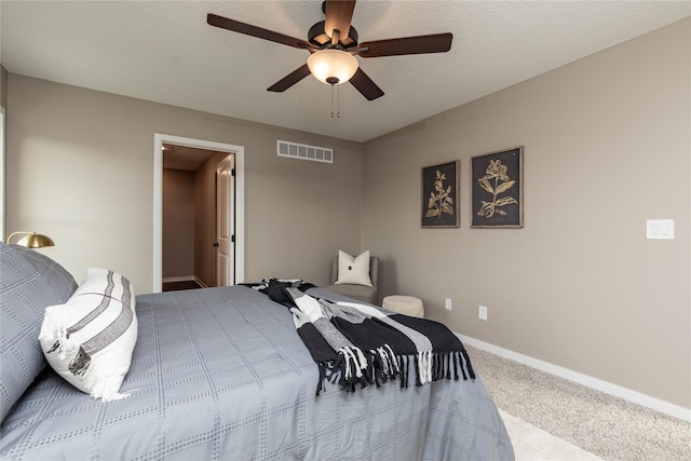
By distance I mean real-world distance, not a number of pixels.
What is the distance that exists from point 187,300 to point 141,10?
1.84 meters

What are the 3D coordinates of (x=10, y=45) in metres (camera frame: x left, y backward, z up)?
(2.45, -2.29, 1.35)

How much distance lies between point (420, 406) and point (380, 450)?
0.78 feet

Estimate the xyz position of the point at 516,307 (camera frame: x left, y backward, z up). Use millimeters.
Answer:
(-1549, -2838, -694)

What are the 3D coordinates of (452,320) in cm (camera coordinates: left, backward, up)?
(-117, -340, -97)

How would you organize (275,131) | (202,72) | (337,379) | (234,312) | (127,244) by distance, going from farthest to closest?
(275,131), (127,244), (202,72), (234,312), (337,379)

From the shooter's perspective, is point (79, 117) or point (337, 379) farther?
point (79, 117)

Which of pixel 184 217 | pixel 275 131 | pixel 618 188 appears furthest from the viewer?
pixel 184 217

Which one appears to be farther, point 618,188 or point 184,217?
point 184,217

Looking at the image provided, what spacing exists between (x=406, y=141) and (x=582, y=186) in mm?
2026

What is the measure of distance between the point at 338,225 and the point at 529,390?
115 inches

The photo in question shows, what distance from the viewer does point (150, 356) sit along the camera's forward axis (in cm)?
119

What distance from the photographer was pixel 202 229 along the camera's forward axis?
6238 millimetres

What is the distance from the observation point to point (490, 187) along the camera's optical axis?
118 inches

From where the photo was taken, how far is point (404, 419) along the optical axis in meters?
1.29

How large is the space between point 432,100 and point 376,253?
2122 millimetres

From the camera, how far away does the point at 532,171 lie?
2730mm

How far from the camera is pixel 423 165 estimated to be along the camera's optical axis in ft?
12.2

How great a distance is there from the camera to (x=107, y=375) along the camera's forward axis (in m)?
0.94

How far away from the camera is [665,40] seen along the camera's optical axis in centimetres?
205

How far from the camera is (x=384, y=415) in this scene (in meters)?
1.24

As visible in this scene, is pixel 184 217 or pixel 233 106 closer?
pixel 233 106

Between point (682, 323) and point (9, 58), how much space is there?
515cm
